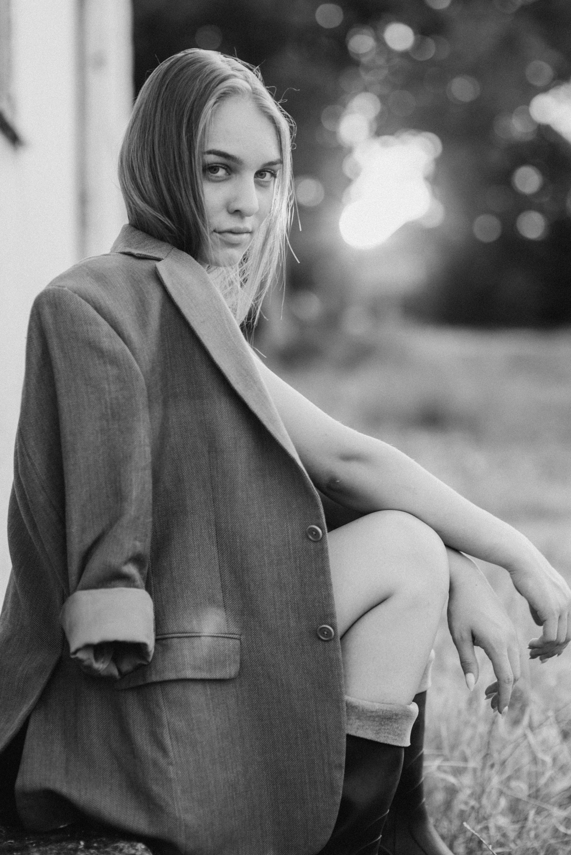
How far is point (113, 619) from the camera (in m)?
2.124
